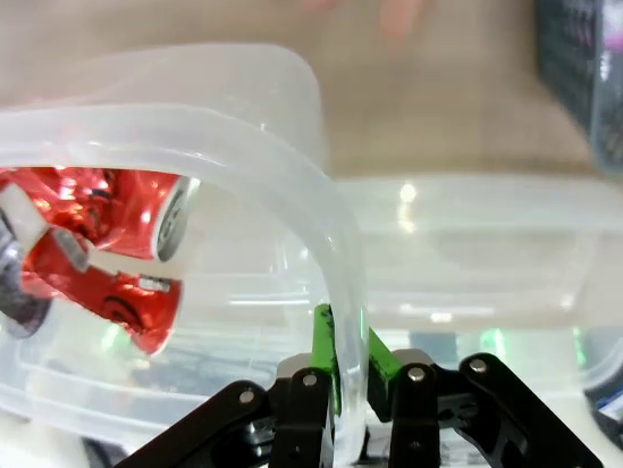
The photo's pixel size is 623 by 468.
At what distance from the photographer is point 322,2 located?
0.28 metres

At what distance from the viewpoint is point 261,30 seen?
294mm

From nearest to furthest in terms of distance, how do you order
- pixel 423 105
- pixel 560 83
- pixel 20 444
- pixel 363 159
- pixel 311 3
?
pixel 560 83 < pixel 311 3 < pixel 423 105 < pixel 363 159 < pixel 20 444

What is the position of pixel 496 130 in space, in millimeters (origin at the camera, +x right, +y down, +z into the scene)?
(153, -87, 312)

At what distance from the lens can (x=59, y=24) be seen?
0.30 meters

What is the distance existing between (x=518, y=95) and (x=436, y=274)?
19.7 centimetres

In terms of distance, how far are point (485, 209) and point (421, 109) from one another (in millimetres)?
114

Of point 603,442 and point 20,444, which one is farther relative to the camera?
point 20,444

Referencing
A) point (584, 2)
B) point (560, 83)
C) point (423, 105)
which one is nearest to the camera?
point (584, 2)

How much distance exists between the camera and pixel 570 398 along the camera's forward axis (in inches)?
18.13

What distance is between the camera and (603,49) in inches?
6.28

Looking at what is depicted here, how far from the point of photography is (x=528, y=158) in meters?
0.32

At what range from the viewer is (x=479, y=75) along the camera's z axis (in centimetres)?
28.8

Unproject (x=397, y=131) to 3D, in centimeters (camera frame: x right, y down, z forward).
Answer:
(7.1, -8.5, 32.8)

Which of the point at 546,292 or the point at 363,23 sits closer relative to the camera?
the point at 363,23

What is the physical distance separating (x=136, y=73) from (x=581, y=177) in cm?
41.3

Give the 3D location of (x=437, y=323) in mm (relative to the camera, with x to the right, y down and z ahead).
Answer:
(144, 103, 452)

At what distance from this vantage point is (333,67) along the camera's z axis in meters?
0.30

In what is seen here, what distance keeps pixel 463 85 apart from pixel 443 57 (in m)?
0.03

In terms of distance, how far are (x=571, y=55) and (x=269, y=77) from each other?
222 mm

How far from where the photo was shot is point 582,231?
1.150 feet

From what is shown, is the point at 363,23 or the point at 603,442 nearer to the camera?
the point at 363,23

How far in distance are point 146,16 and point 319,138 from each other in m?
0.18
